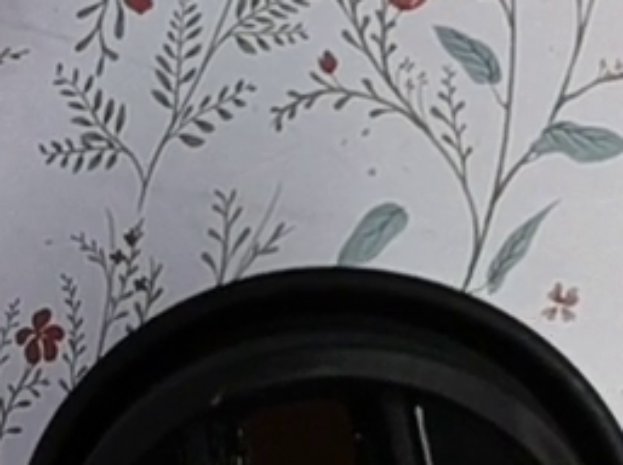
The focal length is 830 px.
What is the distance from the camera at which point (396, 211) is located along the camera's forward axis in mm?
223

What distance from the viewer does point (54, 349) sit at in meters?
0.217

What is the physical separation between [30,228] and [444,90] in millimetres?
123

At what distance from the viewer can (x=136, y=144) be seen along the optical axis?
0.745 feet

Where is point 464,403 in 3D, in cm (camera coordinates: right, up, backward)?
(1.8, -2.0, -9.5)

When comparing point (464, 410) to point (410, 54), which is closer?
point (464, 410)

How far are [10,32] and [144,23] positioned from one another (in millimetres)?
42

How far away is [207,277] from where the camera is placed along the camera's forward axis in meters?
0.220

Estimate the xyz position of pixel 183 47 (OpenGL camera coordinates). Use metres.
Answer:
(-0.037, 0.053, -0.232)

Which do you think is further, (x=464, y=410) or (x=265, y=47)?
(x=265, y=47)

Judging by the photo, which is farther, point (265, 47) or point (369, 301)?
point (265, 47)

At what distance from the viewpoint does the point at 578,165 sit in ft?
0.737

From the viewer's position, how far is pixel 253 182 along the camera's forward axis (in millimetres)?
225

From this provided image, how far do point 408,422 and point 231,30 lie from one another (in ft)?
0.533

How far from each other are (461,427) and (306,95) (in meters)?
0.147

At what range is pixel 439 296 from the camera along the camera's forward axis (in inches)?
4.26

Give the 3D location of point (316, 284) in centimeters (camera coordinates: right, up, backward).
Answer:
(0.1, -0.7, -11.0)

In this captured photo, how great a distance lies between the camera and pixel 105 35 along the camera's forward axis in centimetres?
23.3

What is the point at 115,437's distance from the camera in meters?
0.095

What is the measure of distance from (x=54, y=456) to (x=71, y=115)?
147mm

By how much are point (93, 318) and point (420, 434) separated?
14.1 centimetres
